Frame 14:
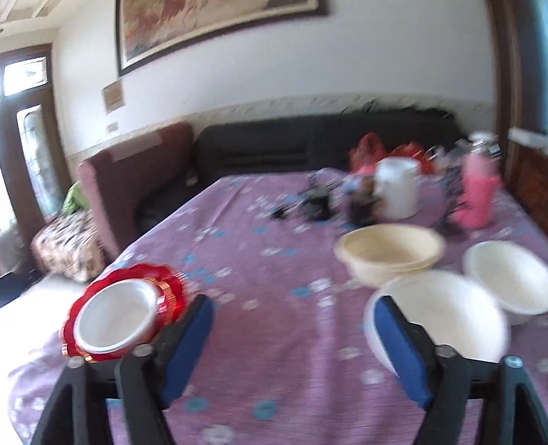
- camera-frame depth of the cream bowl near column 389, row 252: 0.37 meters
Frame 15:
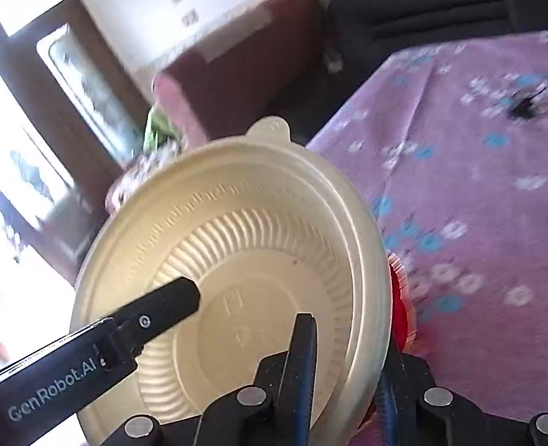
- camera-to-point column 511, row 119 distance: 0.35 meters
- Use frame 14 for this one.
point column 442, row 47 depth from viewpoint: 1.15 meters
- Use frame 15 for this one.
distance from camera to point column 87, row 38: 2.69 meters
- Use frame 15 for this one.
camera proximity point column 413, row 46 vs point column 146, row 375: point column 146, row 375
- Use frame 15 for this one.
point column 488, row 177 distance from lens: 0.31 meters
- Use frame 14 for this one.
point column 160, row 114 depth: 1.94 meters
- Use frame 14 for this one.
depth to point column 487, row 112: 1.23 meters
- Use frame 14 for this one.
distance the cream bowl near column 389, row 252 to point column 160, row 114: 2.19 meters
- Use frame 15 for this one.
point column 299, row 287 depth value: 0.16 meters
